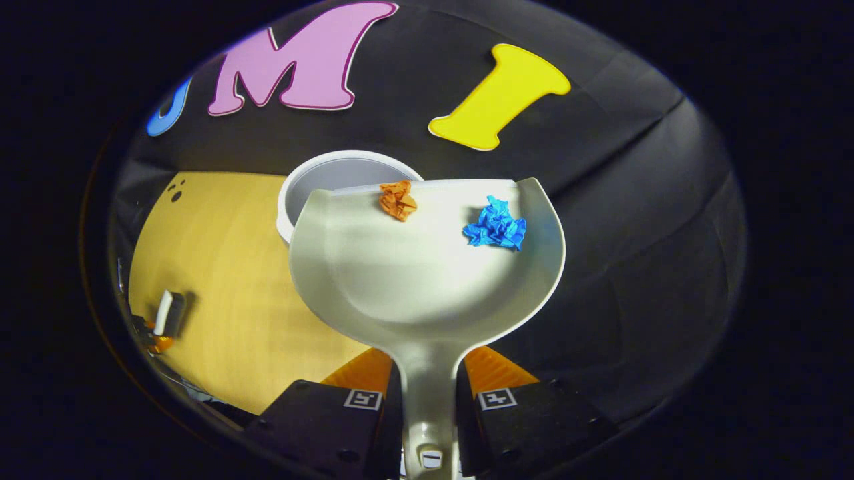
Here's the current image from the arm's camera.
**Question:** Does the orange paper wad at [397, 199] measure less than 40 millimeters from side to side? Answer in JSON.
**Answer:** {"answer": true}

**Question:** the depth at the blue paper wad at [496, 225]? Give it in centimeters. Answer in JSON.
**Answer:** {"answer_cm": 16.7}

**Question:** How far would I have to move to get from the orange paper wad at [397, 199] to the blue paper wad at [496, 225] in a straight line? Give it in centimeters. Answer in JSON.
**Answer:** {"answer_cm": 8.7}

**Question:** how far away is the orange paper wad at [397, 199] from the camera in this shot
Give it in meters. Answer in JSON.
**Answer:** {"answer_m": 0.177}

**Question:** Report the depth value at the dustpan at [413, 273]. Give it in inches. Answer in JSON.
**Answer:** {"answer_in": 6.5}

